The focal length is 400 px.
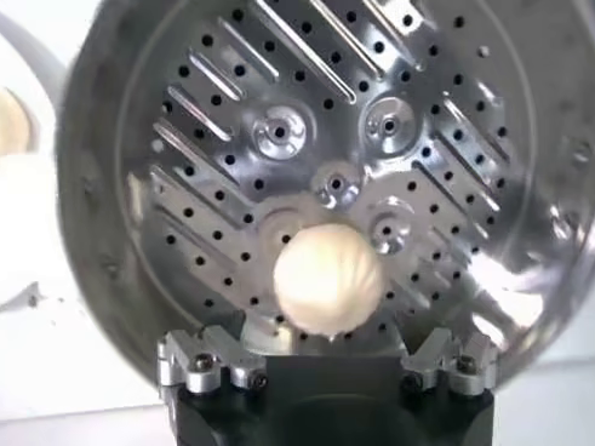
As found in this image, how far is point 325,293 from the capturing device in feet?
0.812

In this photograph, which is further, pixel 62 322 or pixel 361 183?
pixel 62 322

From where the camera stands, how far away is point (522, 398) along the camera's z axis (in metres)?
0.464

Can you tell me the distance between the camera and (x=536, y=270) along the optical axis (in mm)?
260

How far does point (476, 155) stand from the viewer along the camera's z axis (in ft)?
0.892

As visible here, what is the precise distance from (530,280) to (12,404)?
55.7cm

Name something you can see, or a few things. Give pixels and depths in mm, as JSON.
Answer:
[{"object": "baozi", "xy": [329, 279], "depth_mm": 249}, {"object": "steamer", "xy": [456, 146], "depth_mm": 268}]

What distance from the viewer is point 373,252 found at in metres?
0.265

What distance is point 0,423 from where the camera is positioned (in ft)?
1.531

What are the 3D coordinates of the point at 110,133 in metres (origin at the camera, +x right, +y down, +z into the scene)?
(-0.104, -0.050, 0.223)

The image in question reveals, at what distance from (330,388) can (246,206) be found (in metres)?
0.148

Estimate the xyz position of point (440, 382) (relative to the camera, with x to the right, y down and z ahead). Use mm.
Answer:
(56, 62, 153)

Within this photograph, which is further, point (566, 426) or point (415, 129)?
point (566, 426)

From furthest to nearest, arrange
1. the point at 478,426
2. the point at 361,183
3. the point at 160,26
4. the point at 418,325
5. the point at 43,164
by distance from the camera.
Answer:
1. the point at 43,164
2. the point at 418,325
3. the point at 361,183
4. the point at 160,26
5. the point at 478,426

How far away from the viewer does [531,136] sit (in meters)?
0.266

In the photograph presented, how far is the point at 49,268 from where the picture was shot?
40.8 centimetres

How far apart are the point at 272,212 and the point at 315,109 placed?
73 mm

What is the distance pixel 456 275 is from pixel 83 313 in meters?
0.387
